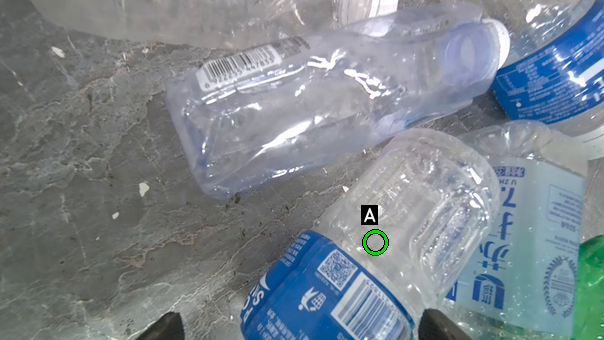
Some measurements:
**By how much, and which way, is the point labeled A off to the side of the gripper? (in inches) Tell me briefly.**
From here, 1.2 inches to the right.

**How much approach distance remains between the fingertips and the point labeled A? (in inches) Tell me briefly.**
Close to 0.9 inches.

